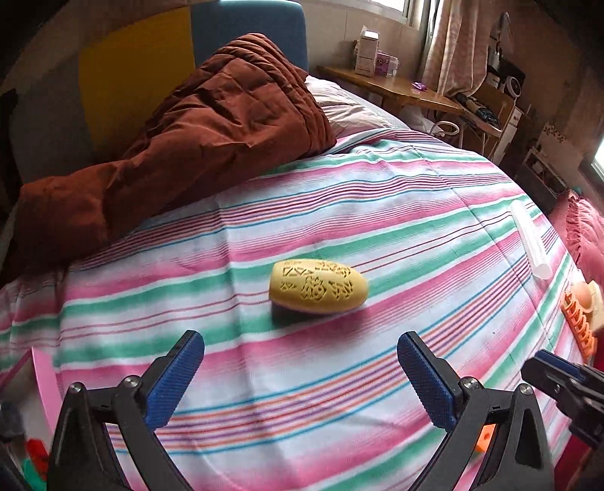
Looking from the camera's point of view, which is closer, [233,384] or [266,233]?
[233,384]

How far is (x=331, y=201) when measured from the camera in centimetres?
24.1

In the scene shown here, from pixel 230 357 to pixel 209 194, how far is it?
6.90 inches

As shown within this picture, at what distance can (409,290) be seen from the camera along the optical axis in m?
0.19

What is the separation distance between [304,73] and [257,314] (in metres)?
0.53

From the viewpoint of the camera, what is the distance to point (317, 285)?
0.16m

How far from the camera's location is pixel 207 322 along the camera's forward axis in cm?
16.3

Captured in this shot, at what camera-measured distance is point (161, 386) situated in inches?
2.63

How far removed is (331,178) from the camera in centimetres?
26.8

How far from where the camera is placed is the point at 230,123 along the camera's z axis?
0.767 ft

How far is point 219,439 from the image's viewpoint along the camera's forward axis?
0.377 feet

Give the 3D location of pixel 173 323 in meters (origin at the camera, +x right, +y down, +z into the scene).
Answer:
(-0.099, 0.047, 0.158)

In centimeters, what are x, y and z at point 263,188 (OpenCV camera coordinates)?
(-4.2, -8.6, 25.1)

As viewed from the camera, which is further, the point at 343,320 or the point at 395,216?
the point at 395,216

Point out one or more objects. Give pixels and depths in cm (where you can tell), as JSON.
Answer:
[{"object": "tray", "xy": [45, 374]}, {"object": "striped bedspread", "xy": [378, 212], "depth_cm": 24.4}, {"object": "yellow egg-shaped toy", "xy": [318, 292], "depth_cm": 15.9}]

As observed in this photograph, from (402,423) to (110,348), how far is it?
237 millimetres

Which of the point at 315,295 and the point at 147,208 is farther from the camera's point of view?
the point at 147,208

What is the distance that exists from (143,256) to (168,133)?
136 mm
